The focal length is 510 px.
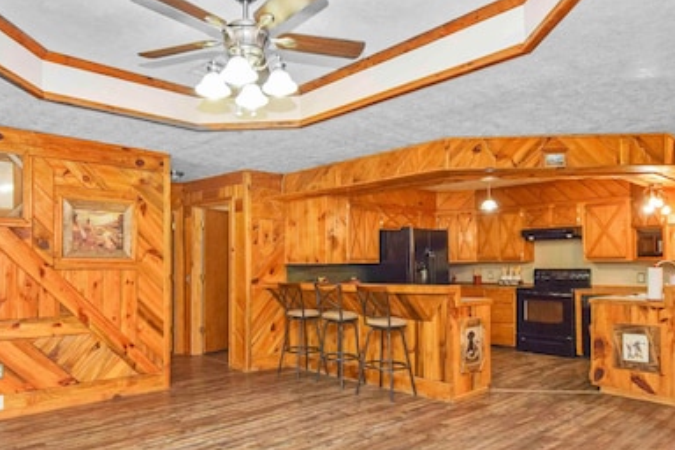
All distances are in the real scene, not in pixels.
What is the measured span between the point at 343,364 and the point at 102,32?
4316mm

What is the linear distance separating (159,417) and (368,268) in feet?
13.4

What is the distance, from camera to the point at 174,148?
5.17 m

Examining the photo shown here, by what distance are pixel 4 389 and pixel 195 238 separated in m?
3.59

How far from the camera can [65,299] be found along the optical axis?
15.0 ft

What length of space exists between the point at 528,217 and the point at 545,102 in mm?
4751

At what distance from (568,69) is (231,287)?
15.2ft

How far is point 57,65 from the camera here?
139 inches

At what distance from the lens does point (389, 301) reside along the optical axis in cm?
534

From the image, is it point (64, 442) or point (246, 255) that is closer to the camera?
point (64, 442)

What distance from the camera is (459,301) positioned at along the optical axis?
17.0 feet

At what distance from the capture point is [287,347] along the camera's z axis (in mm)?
6216

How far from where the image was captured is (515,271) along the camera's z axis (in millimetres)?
8779

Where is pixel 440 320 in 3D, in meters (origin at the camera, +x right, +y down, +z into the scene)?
(1.02, 0.98, 5.23)

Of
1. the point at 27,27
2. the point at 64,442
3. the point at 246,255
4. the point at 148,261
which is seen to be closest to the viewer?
the point at 27,27

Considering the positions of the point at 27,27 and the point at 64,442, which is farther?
the point at 64,442

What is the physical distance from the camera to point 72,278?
466cm

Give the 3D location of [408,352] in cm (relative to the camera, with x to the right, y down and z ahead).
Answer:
(73, 135, 536)

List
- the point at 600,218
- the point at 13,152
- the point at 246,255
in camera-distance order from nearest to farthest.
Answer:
1. the point at 13,152
2. the point at 246,255
3. the point at 600,218

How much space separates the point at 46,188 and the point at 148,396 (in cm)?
228

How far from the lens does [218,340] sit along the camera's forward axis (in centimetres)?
770

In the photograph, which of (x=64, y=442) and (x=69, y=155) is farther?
(x=69, y=155)

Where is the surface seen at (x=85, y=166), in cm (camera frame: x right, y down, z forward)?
(-249, -58, 484)
